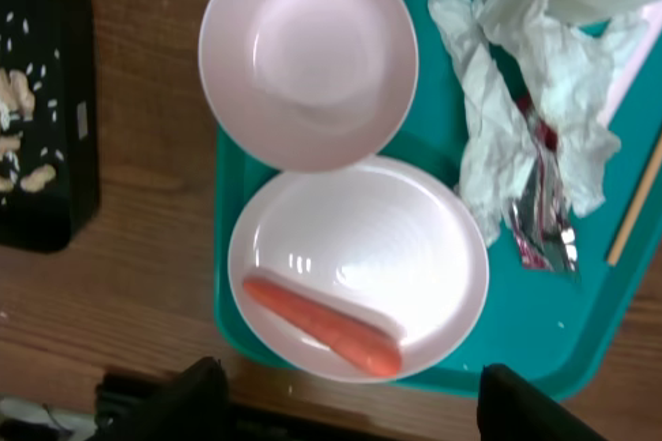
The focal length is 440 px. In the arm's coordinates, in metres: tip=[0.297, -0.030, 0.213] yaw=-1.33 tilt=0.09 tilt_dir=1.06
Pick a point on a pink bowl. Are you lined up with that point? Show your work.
Pink bowl: pixel (308, 57)
Where the gripper would land: (374, 154)
Offset right in the picture: about -0.041 m
Offset up in the picture: about 0.058 m
Picture right, in the arm's axes = (cos(yaw), sin(yaw)) = (cos(-1.33), sin(-1.33)) = (0.238, -0.971)
Picture up, in the arm's axes = (-sin(yaw), cos(yaw)) = (0.971, 0.238)
Move = offset right * picture right + offset up * picture up = -0.041 * (0.238, -0.971) + 0.058 * (0.971, 0.238) = (0.047, 0.054) m
New position = tip + move = (0.297, -0.030) + (0.047, 0.054) = (0.344, 0.024) m
Distance to move = sqrt(0.047^2 + 0.054^2) = 0.072 m
Lined up (within 0.02 m)? 0.072 >= 0.02, so no
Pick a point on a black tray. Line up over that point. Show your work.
Black tray: pixel (33, 222)
Where the gripper would land: (374, 154)
Offset right in the picture: about -0.254 m
Offset up in the picture: about -0.061 m
Picture right, in the arm's axes = (cos(yaw), sin(yaw)) = (cos(-1.33), sin(-1.33)) = (0.238, -0.971)
Picture up, in the arm's axes = (-sin(yaw), cos(yaw)) = (0.971, 0.238)
Move = offset right * picture right + offset up * picture up = -0.254 * (0.238, -0.971) + (-0.061) * (0.971, 0.238) = (-0.120, 0.232) m
New position = tip + move = (0.297, -0.030) + (-0.120, 0.232) = (0.177, 0.202) m
Distance to move = sqrt((-0.120)^2 + 0.232^2) = 0.261 m
Lined up to begin with (within 0.02 m)? 0.261 >= 0.02, so no
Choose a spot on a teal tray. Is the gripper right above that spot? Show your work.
Teal tray: pixel (553, 353)
Where the gripper would land: (374, 154)
Offset right in the picture: about 0.149 m
Offset up in the picture: about -0.163 m
Picture right, in the arm's axes = (cos(yaw), sin(yaw)) = (cos(-1.33), sin(-1.33)) = (0.238, -0.971)
Picture up, in the arm's axes = (-sin(yaw), cos(yaw)) = (0.971, 0.238)
Move = offset right * picture right + offset up * picture up = 0.149 * (0.238, -0.971) + (-0.163) * (0.971, 0.238) = (-0.123, -0.183) m
New position = tip + move = (0.297, -0.030) + (-0.123, -0.183) = (0.174, -0.213) m
Distance to move = sqrt((-0.123)^2 + (-0.183)^2) = 0.220 m
Lined up (within 0.02 m)? 0.220 >= 0.02, so no
